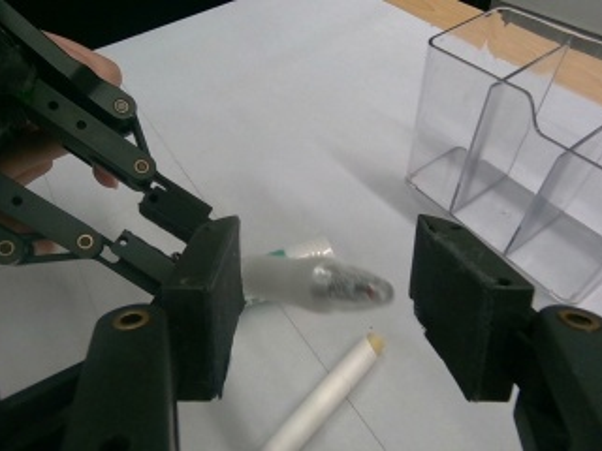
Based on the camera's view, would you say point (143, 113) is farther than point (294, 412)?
Yes

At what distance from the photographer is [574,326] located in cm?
6.5

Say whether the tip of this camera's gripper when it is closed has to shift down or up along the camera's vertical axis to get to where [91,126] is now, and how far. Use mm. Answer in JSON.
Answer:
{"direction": "up", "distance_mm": 40}

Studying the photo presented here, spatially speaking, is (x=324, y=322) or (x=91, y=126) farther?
(x=324, y=322)

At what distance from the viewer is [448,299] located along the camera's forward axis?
3.29 inches

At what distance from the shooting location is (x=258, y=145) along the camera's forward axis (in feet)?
1.054

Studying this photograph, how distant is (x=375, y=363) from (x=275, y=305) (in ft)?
0.204

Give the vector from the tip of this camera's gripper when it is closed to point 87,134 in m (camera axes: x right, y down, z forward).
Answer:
(-0.078, -0.037, 0.022)

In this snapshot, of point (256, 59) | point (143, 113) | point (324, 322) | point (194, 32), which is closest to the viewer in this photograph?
point (324, 322)

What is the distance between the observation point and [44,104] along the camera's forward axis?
0.427 ft

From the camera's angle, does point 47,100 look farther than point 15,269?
No

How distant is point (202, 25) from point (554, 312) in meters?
0.476

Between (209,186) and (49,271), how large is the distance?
118mm

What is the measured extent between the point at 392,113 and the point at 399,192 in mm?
88

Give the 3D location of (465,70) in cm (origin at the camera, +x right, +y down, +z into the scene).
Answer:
(7.9, -7.5, 19.8)

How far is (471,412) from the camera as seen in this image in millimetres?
192

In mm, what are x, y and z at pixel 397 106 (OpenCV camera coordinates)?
(80, -99, 342)

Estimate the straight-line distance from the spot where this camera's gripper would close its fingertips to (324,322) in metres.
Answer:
0.122

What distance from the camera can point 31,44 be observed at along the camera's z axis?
12.6 centimetres

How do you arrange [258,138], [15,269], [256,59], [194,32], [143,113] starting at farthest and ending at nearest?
[194,32]
[256,59]
[143,113]
[258,138]
[15,269]

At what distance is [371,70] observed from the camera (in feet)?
1.237

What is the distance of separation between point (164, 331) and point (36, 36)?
11.8 centimetres

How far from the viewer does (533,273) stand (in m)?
0.231

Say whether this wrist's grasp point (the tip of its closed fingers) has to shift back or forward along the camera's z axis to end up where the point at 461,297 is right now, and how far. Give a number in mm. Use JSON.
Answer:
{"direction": "back", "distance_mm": 34}

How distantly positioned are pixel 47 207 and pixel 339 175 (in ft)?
0.662

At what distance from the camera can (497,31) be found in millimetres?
231

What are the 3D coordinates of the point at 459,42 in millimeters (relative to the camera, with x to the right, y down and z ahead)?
(86, -99, 222)
